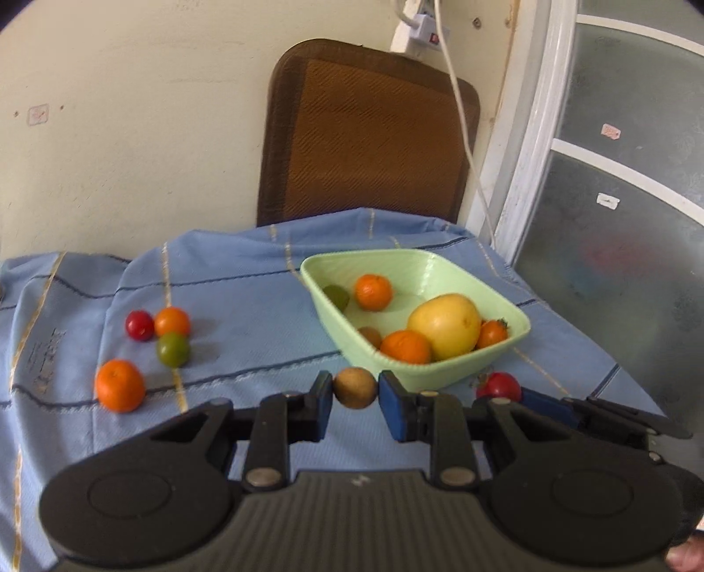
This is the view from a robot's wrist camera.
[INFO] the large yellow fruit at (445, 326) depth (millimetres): 243
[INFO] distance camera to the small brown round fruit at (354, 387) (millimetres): 136
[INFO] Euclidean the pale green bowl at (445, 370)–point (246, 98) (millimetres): 375
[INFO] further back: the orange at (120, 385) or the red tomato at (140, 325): red tomato
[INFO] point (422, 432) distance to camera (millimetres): 102
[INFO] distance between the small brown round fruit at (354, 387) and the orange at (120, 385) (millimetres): 154
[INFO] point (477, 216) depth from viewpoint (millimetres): 614
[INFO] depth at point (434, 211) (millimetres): 561
